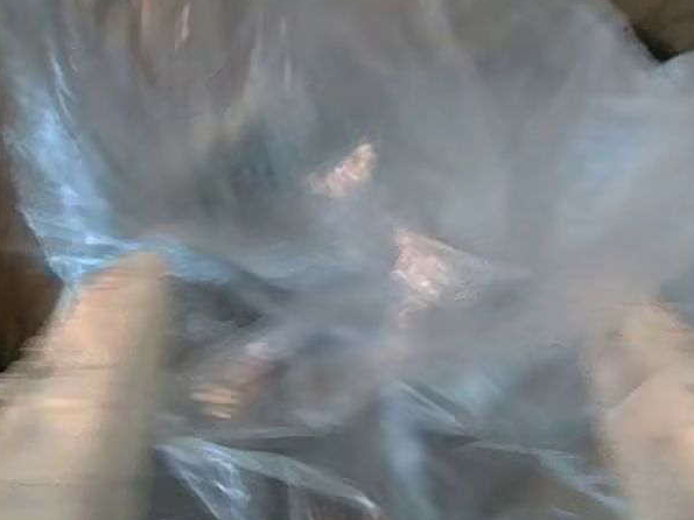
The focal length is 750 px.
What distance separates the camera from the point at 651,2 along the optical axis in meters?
0.396

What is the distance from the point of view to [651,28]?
399 millimetres

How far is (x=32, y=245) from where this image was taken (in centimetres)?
54.8

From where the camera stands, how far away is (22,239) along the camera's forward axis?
549mm

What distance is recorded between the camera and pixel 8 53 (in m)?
0.501

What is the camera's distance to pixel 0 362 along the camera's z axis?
58.3 cm

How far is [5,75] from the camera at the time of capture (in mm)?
511
